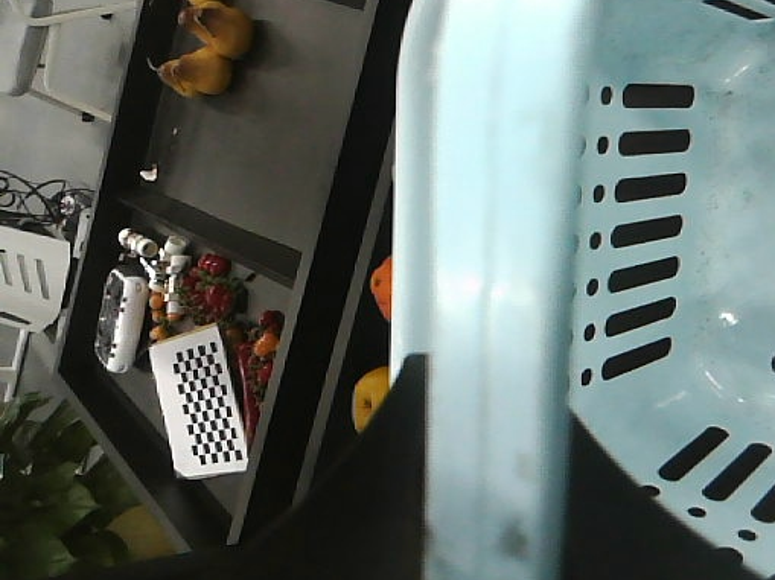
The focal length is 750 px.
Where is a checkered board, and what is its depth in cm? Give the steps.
Pixel: (203, 404)
Edges: (184, 332), (215, 475)
Span in pixels = sqrt((215 - 184)^2 + (475 - 332)^2) = 146 px
Real span: about 21.1 cm
Distance from the camera = focal length * real span / span in pixels = 750 * 21.1 / 146 = 108.4 cm
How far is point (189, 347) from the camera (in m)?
1.118
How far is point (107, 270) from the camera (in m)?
1.398
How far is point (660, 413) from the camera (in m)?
0.287
